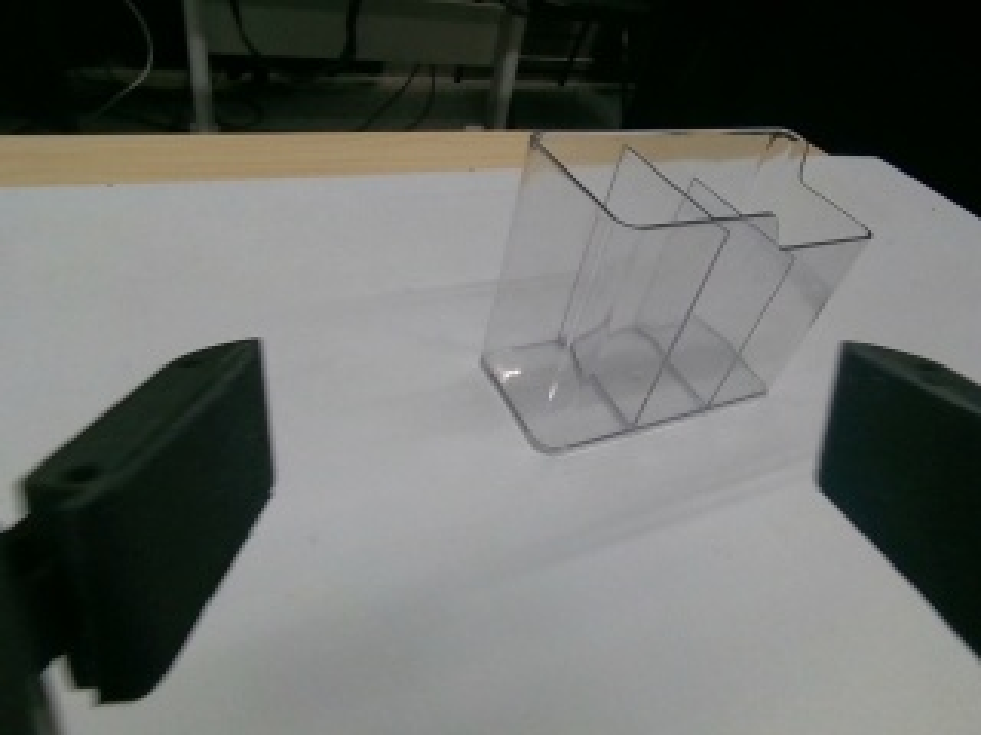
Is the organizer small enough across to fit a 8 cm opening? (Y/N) N
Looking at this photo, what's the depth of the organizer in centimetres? 21.3
